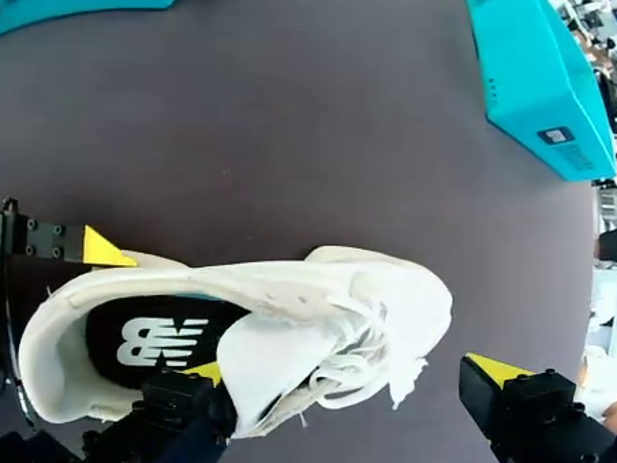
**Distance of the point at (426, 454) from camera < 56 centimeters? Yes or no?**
Yes

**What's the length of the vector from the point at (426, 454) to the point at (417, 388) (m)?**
Approximately 0.117 meters

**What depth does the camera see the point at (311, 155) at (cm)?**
Approximately 22.8 centimeters

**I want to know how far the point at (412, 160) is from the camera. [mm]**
Approximately 267 millimeters

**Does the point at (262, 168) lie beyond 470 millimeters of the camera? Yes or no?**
No

